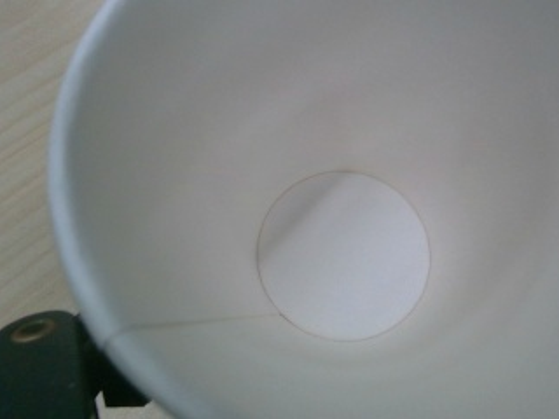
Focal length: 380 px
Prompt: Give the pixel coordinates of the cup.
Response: (345, 254)

